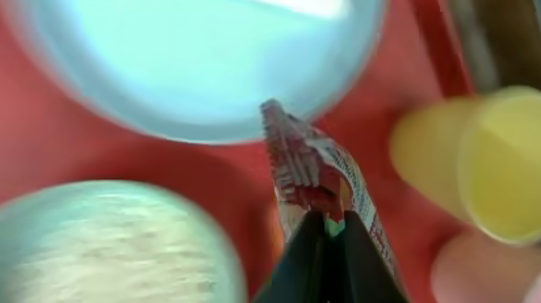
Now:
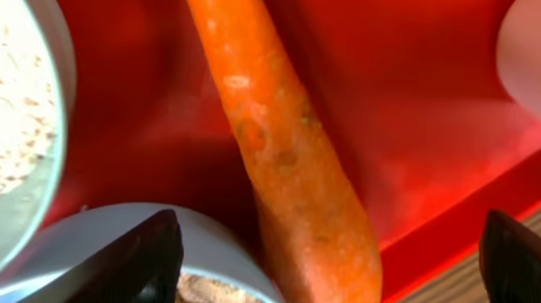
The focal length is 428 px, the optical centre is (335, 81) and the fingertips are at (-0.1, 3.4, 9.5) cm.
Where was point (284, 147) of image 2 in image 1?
out of view
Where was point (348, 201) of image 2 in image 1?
out of view
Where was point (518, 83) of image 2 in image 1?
[444, 295]
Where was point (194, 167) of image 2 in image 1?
out of view
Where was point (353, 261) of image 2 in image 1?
out of view
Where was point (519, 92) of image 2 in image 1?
[444, 302]
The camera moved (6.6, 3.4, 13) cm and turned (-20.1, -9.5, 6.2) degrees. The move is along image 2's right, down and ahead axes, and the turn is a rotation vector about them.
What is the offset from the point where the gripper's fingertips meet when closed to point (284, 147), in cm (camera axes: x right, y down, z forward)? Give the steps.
Match in image 1: out of view, so can't triangulate
Depth by eye ≈ 12.4 cm
Right of the camera = (x - centre x) × depth / focal length = (284 - 335) × 12.4 / 428 = -1.5 cm
Down from the camera = (y - centre y) × depth / focal length = (147 - 81) × 12.4 / 428 = 1.9 cm
Offset = (right, down, depth) - fingertips = (-1.5, 1.9, 12.4) - (-0.1, 3.4, 9.5) = (-1.4, -1.5, 2.9) cm
Between the fingers? no
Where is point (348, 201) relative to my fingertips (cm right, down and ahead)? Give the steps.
Match in image 1: out of view, so can't triangulate
Depth by eye ≈ 13.3 cm
Right of the camera = (x - centre x) × depth / focal length = (348 - 335) × 13.3 / 428 = 0.4 cm
Down from the camera = (y - centre y) × depth / focal length = (201 - 81) × 13.3 / 428 = 3.7 cm
Offset = (right, down, depth) - fingertips = (0.4, 3.7, 13.3) - (-0.1, 3.4, 9.5) = (0.5, 0.3, 3.8) cm
Between the fingers? no
